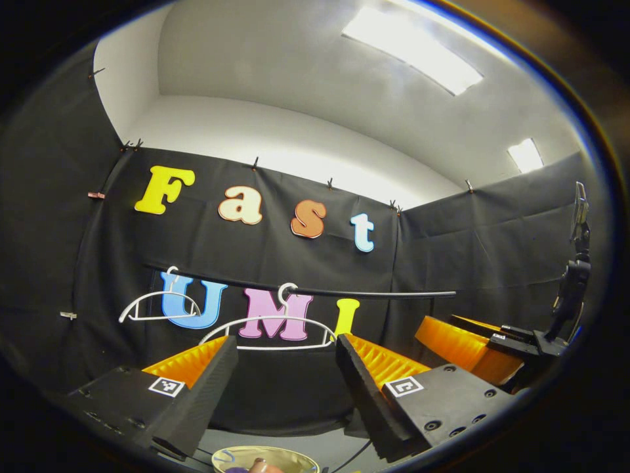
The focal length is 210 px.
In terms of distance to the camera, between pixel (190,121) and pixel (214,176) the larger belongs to pixel (190,121).
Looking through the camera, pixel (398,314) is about 117.9 centimeters away.
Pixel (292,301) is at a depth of 101.0 centimeters.
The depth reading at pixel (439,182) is 243.4 centimeters.
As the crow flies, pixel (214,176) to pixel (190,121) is 120.6 centimeters.
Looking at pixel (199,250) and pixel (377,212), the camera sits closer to pixel (199,250).
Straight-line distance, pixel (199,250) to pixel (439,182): 289.1 centimeters.
